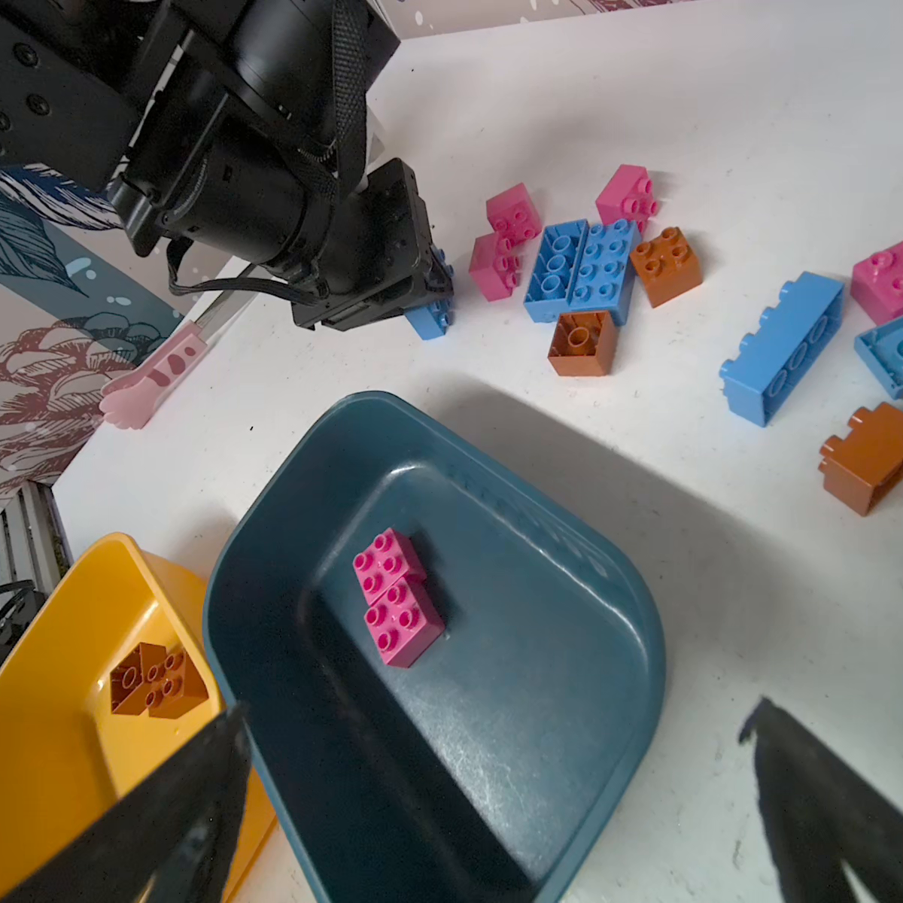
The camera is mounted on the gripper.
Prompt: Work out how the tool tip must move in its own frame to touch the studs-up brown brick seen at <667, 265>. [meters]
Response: 0.100 m to the right, 0.040 m up and 0.248 m forward

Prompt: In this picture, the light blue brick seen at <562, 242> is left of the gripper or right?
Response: right

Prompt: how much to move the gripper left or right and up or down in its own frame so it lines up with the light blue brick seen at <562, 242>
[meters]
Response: 0.045 m to the right and 0.045 m up

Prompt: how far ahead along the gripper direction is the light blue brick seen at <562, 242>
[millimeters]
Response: roughly 305 mm

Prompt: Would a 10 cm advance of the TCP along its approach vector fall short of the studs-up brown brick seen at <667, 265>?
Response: yes

